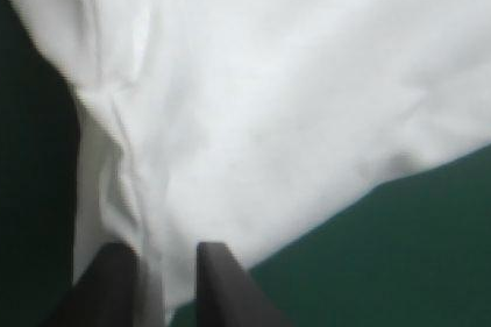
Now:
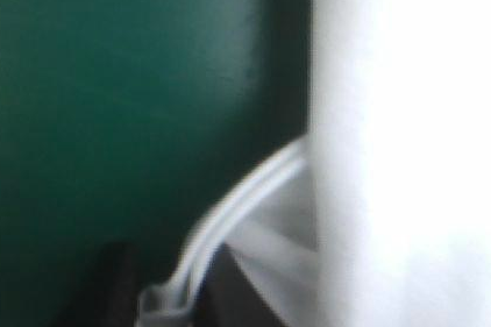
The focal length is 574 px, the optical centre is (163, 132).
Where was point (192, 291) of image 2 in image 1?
on the gripper
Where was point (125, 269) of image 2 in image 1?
on the gripper
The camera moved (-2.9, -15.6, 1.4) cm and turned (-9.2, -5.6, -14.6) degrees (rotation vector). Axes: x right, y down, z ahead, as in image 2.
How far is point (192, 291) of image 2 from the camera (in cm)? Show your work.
Same point in image 1: it moves with the camera, so can't triangulate
Depth: about 10.7 cm
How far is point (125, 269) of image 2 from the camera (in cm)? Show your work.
Same point in image 1: it moves with the camera, so can't triangulate
Depth: about 10.2 cm
